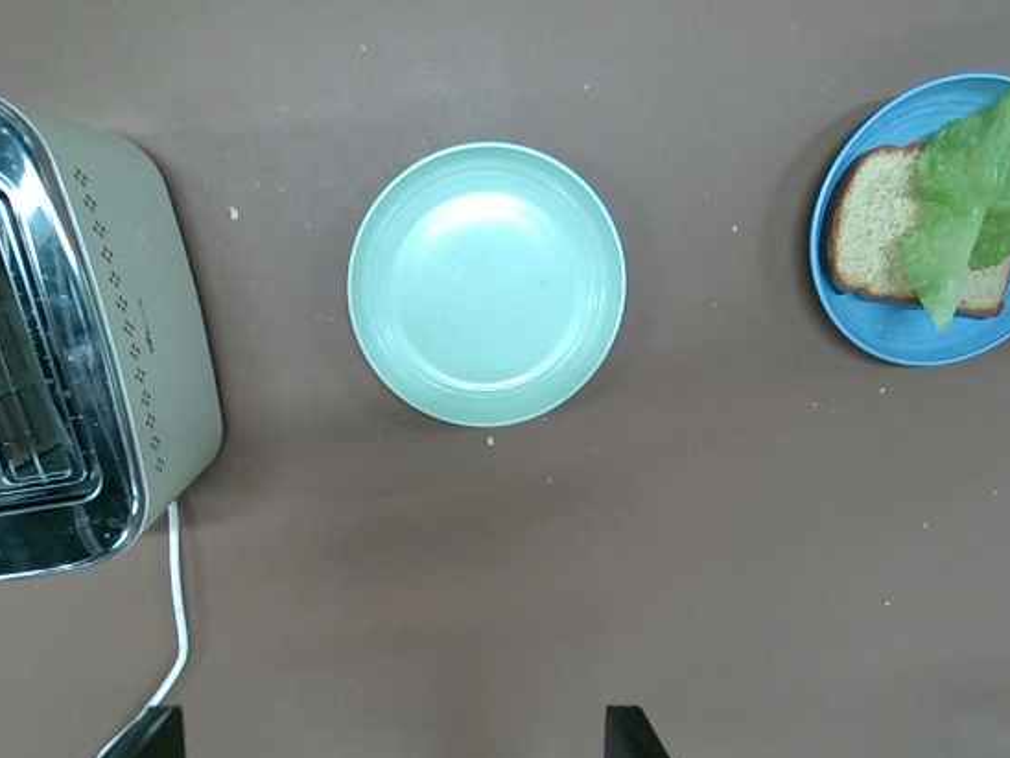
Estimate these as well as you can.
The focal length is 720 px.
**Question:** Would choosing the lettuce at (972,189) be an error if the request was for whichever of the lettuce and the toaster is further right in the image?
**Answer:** no

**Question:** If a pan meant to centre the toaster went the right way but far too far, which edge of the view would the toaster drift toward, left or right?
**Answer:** right

